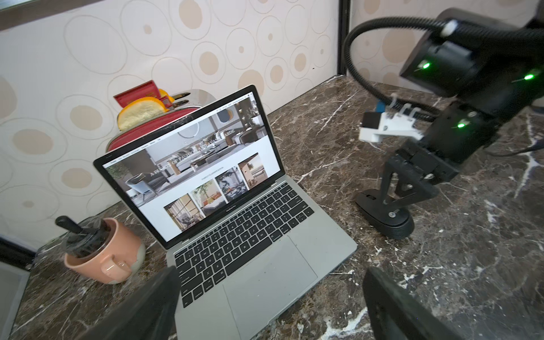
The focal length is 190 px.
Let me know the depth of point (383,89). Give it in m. approximately 0.638 m
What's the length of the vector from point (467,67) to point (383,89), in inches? approximately 20.1 in
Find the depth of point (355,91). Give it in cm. approximately 67.0 cm
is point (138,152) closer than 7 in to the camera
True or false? false
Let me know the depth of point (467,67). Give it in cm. approximately 18.9 cm
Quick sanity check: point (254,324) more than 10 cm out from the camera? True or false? true
